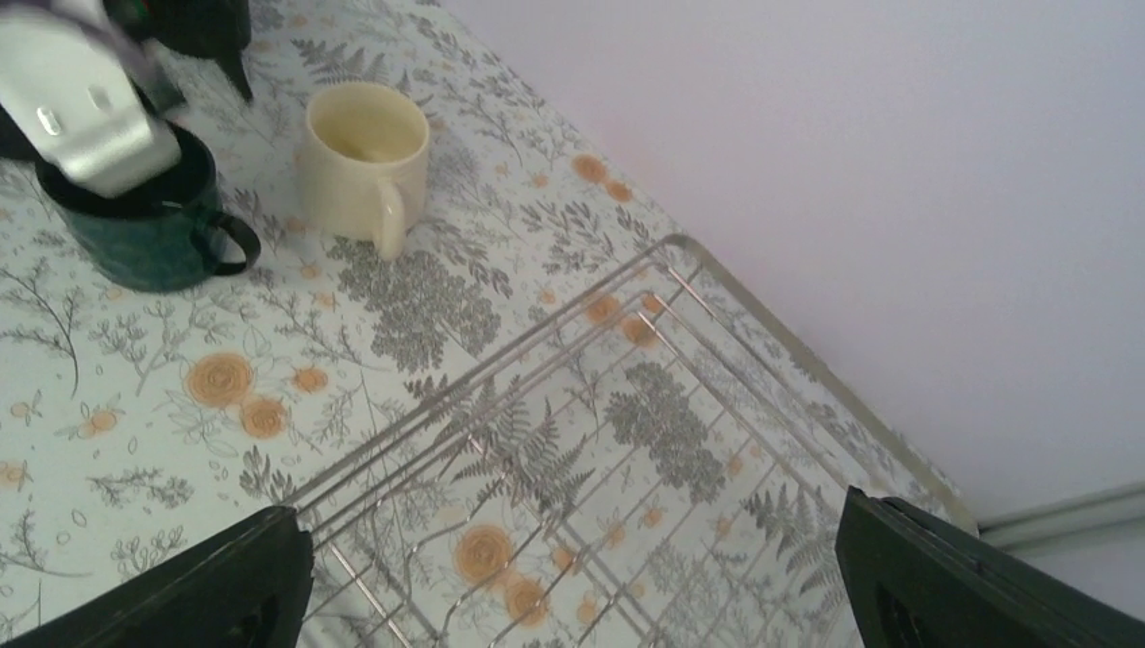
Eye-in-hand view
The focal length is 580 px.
I need the width of the mug seen at <339, 178>. Report lengths in centimeters. Tell me briefly. Answer: That'd be about 9.4 centimetres.
Estimate the camera's range to the dish rack seen at <594, 502>. Report lengths in centimeters. Tell me briefly. Answer: It's roughly 43.6 centimetres from the lens.
Distance between the mug seen at <339, 178> and the dish rack seen at <594, 502> please
Report lengths in centimeters. Tell me briefly. Answer: Around 30.7 centimetres.
